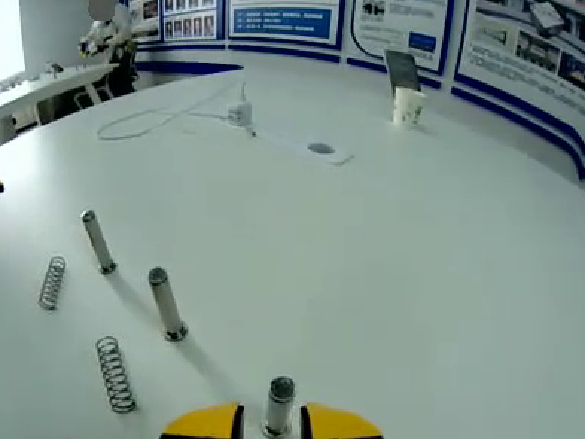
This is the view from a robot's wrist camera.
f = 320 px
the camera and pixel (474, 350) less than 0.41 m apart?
Yep.

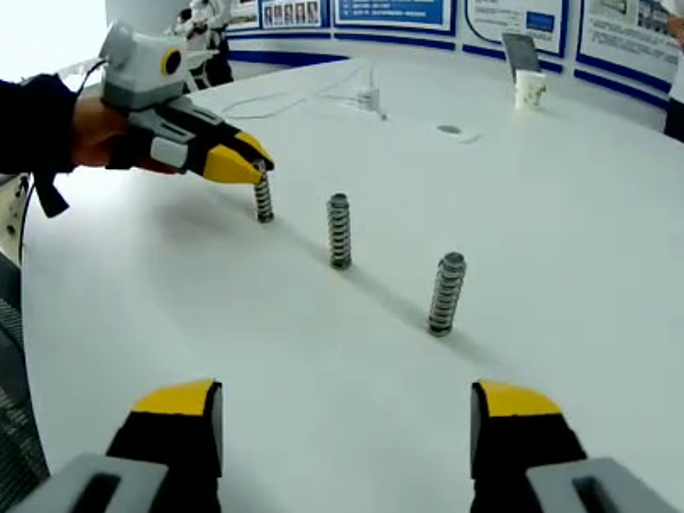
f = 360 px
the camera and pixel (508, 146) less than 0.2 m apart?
Nope.

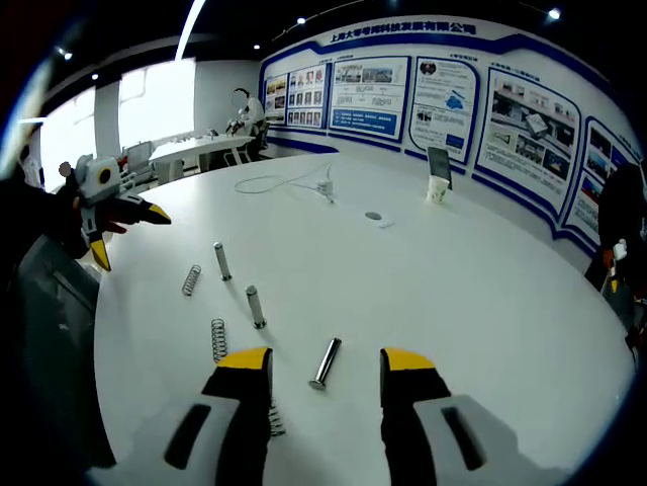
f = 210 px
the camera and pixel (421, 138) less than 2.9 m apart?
Yep.

